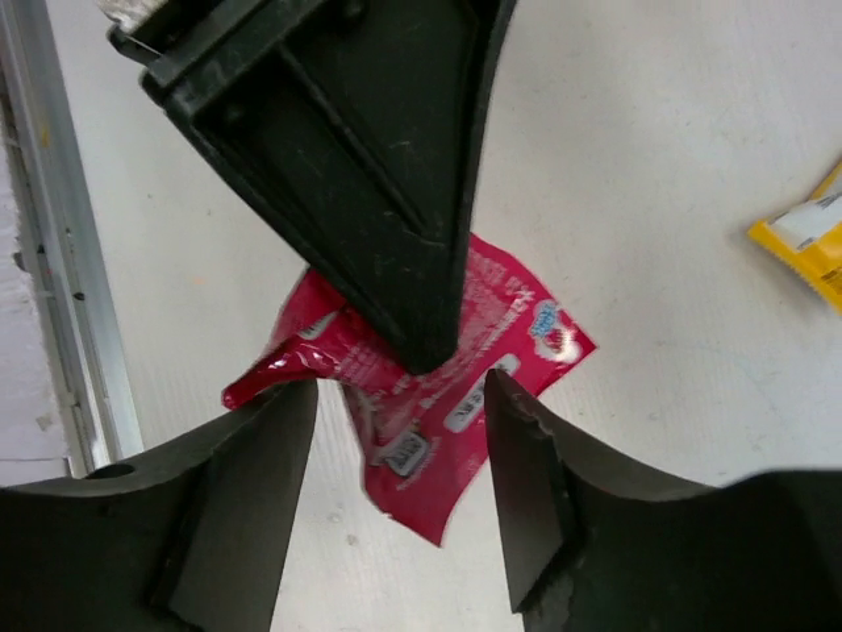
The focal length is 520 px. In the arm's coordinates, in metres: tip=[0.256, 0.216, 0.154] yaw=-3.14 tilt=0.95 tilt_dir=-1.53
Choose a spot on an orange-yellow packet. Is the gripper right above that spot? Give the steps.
Orange-yellow packet: pixel (803, 236)
Spot straight below the gripper: (399, 381)
Gap right in the image ≈ 0.190 m
Gap up in the image ≈ 0.069 m
Image right, in the arm's axes = (cos(yaw), sin(yaw)) = (cos(-3.14), sin(-3.14)) = (-1.000, -0.002)
Image up, in the arm's axes = (-sin(yaw), cos(yaw)) = (0.002, -1.000)
Move = gap right × image right + gap up × image up = 0.190 × (-1.000, -0.002) + 0.069 × (0.002, -1.000) = (-0.190, -0.069) m
New position = tip + move = (0.256, 0.216) + (-0.190, -0.069) = (0.066, 0.147) m
Distance to move = √((-0.190)² + (-0.069)²) = 0.202 m
Lined up (within 0.02 m)? 0.202 ≥ 0.02, so no
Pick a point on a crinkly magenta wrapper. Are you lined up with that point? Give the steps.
Crinkly magenta wrapper: pixel (419, 424)
Spot straight below the gripper: (399, 381)
Gap right in the image ≈ 0.006 m
Gap up in the image ≈ -0.011 m
Image right, in the arm's axes = (cos(yaw), sin(yaw)) = (cos(-3.14), sin(-3.14)) = (-1.000, -0.002)
Image up, in the arm's axes = (-sin(yaw), cos(yaw)) = (0.002, -1.000)
Move = gap right × image right + gap up × image up = 0.006 × (-1.000, -0.002) + (-0.011) × (0.002, -1.000) = (-0.006, 0.011) m
New position = tip + move = (0.256, 0.216) + (-0.006, 0.011) = (0.250, 0.227) m
Distance to move = √((-0.006)² + 0.011²) = 0.013 m
Lined up (within 0.02 m)? 0.013 < 0.02, so yes
